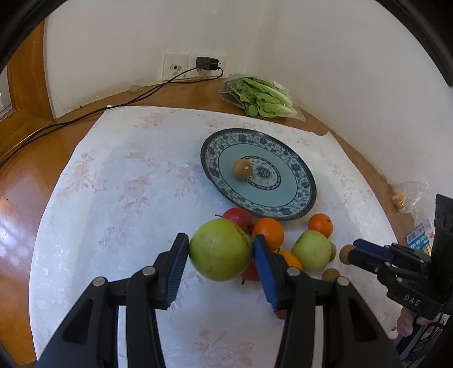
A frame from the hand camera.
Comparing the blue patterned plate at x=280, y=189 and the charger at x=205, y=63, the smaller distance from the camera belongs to the blue patterned plate.
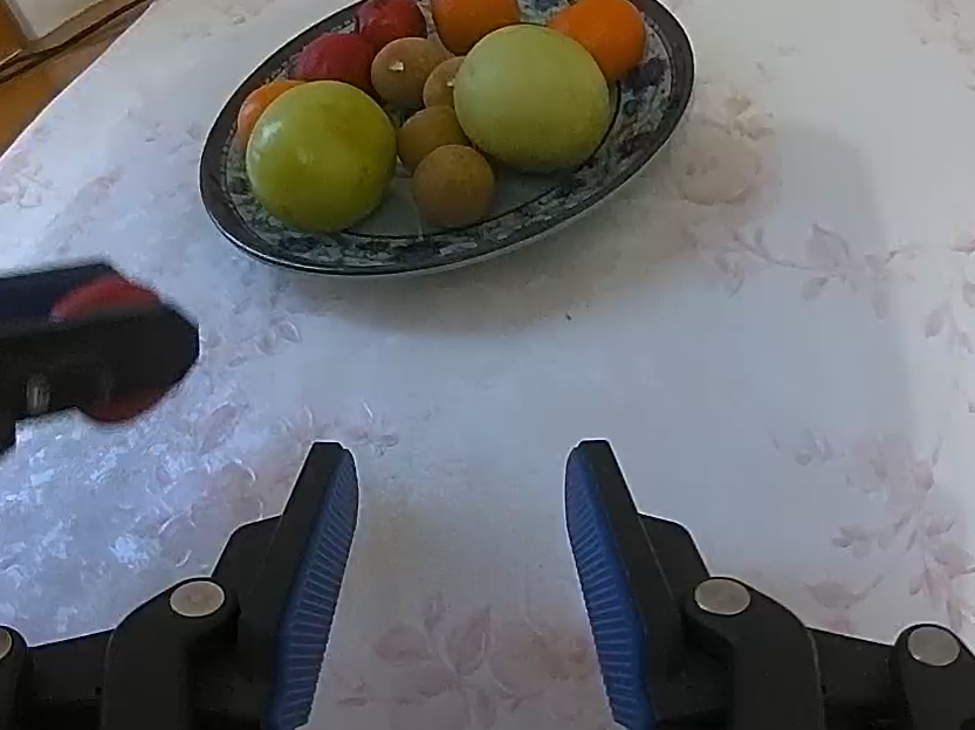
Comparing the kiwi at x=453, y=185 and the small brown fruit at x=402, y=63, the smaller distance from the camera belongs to the kiwi.
